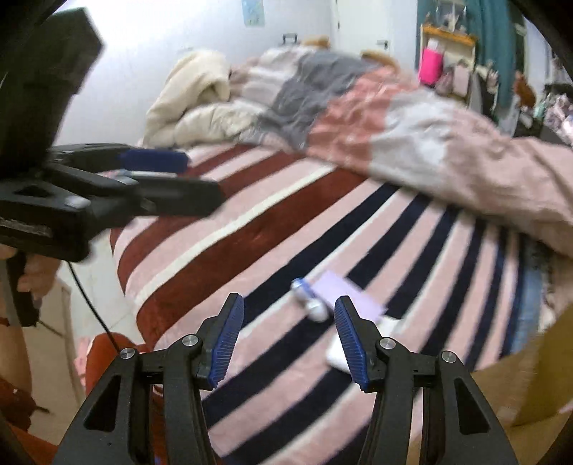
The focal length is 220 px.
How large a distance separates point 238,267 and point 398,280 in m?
0.219

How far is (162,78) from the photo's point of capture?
1243mm

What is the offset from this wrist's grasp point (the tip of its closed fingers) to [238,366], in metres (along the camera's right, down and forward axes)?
(-0.053, 0.098, 0.084)

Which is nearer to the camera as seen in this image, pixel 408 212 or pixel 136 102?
pixel 408 212

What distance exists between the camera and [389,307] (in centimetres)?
24.3

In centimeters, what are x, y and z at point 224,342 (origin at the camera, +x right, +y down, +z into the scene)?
(-2.5, 4.0, 8.1)

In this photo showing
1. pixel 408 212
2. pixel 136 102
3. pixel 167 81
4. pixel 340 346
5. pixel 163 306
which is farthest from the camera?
pixel 136 102

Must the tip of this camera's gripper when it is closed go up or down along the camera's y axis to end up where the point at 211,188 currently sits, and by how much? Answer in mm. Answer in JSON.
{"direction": "up", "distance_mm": 66}

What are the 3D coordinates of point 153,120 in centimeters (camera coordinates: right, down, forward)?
(-42.2, -39.6, 53.0)

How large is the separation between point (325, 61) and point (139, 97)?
1.606 meters

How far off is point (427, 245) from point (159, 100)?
792 mm

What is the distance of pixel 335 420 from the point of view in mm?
166

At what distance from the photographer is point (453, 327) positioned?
208 millimetres

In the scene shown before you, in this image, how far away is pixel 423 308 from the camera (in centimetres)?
23.5

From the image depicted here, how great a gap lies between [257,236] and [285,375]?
202 mm

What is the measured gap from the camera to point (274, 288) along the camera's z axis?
27.4 cm

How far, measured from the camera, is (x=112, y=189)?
0.250ft

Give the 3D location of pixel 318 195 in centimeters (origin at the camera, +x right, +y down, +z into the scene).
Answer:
(6.0, -8.8, 39.0)

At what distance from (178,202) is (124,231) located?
0.399 meters

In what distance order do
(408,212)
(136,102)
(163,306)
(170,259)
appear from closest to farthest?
1. (163,306)
2. (170,259)
3. (408,212)
4. (136,102)

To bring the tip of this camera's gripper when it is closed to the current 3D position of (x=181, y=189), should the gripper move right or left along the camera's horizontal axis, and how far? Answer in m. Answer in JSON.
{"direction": "left", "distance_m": 0.053}

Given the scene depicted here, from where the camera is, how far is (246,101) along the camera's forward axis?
56.3 cm

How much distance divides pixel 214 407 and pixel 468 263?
1.339 ft

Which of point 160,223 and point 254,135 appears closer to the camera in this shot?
point 160,223

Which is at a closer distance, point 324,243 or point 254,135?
point 324,243

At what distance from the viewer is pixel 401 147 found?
0.353 metres

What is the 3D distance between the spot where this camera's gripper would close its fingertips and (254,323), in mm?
135
